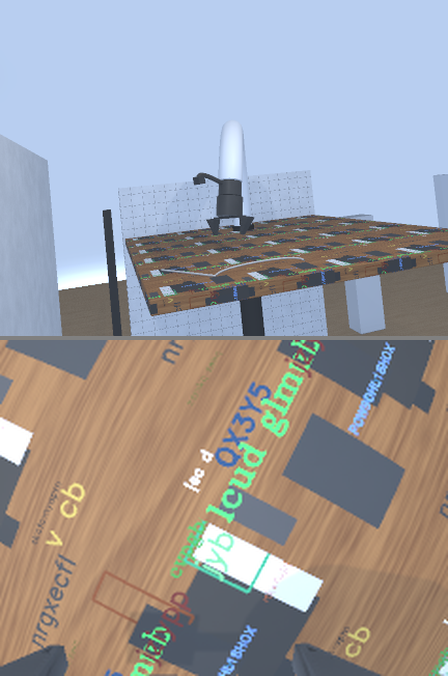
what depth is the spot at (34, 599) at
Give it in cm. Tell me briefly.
About 20.2 centimetres from the camera.

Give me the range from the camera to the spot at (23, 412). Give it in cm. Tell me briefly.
Around 19.5 centimetres.

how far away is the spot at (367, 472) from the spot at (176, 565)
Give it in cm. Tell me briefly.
About 12.2 centimetres apart.

